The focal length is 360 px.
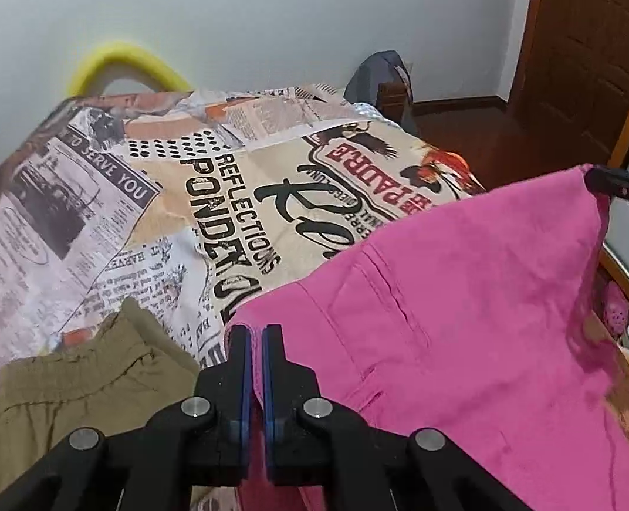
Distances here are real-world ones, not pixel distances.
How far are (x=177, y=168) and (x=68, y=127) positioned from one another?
7.73 inches

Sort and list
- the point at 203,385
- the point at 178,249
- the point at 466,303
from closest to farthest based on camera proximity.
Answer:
the point at 203,385, the point at 466,303, the point at 178,249

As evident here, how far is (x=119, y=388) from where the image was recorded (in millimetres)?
267

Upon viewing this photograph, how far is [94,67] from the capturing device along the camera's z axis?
2.944 feet

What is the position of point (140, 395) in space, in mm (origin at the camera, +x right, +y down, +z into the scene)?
(-144, 121, 264)

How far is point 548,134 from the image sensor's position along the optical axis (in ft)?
5.63

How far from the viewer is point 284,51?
1221mm

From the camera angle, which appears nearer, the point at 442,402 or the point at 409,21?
the point at 442,402

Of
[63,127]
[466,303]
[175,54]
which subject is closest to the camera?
[466,303]

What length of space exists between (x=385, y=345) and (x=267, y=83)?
1370 millimetres

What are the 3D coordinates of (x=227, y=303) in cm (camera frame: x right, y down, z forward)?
(-7.2, 4.0, 29.3)

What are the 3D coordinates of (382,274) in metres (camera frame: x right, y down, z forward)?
(0.028, 0.008, 0.143)

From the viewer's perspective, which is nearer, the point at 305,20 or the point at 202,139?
the point at 202,139

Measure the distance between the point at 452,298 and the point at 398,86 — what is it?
0.80 m

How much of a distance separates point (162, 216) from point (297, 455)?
35.8cm

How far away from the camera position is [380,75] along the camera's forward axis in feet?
4.29

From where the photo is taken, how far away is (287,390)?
0.08m

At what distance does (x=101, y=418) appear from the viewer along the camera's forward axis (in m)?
0.25

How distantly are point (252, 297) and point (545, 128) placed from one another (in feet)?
7.15

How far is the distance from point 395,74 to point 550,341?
1413 millimetres

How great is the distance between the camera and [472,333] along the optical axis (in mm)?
135

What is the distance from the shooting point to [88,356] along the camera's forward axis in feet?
0.94

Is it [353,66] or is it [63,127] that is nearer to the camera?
[63,127]
